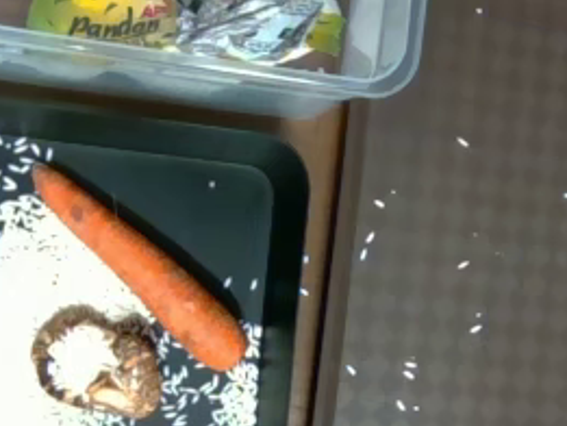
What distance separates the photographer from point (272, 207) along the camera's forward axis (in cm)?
37.5

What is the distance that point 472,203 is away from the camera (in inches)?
15.58

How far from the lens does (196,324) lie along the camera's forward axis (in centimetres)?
33.8

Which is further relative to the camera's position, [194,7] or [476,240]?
[476,240]

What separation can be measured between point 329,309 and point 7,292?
0.16 metres

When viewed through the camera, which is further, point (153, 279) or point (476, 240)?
point (476, 240)

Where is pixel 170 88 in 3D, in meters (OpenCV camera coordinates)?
(-0.053, -0.058, 0.341)

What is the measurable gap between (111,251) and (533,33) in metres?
0.27

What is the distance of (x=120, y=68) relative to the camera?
29.9cm

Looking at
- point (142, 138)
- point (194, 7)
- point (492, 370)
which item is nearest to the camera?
point (194, 7)

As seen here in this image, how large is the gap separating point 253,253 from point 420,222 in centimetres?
9.4

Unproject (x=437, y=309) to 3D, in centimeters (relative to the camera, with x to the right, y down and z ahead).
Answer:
(8.5, 5.4, 38.7)

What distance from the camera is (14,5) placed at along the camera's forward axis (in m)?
0.36

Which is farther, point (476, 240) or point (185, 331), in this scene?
point (476, 240)

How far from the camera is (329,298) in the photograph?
1.229 feet

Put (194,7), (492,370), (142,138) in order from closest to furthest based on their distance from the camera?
(194,7) < (142,138) < (492,370)

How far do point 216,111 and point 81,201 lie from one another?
8.3cm

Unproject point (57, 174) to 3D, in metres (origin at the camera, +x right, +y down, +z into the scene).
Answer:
(-0.109, -0.018, 0.344)

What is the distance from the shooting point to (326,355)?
0.37m

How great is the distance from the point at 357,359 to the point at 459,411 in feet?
0.22

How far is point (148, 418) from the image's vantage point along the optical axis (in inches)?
13.87

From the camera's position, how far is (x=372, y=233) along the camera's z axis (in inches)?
15.08

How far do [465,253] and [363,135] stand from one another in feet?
0.28
